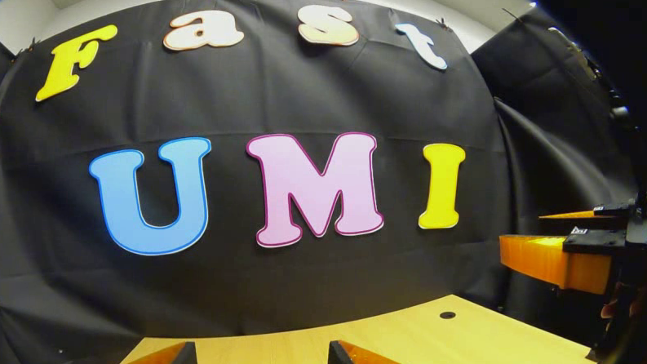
From the camera, how far is the spot at x=404, y=77? Reply in plain English. From the viewpoint of this photo, the spot at x=404, y=77 is 30.2 in away.
From the camera, how far is the spot at x=432, y=89? Reply in plain English. From the viewpoint of this photo, the spot at x=432, y=89 is 31.5 in away.
From the camera, how far is the spot at x=192, y=102? Reply in plain English. From the viewpoint of this photo, the spot at x=192, y=102 is 23.7 in away.
From the camera, how far is the spot at x=108, y=149? Reply in plain English. From the viewpoint of this photo, the spot at x=108, y=149 is 20.4 in away.
From the camera, how far is the spot at x=63, y=188? Reply in plain English. From the viewpoint of this photo, the spot at x=63, y=188 is 17.8 in away.
From the camera, how far is the spot at x=124, y=75? Reply in plain English. From the viewpoint of this photo, the spot at x=124, y=75 is 21.2 in away.
How far is the spot at x=388, y=240 from where the picture was taken? Reply in plain English. Relative to the camera, the spot at x=388, y=240 sits at a depth of 28.5 in.
Not the pixel distance, the real one: how far is the spot at x=432, y=89 from the spot at x=192, y=102? Reply in plain English. A string stretched from the spot at x=432, y=89 to the spot at x=192, y=102 would measure 29.4 in.
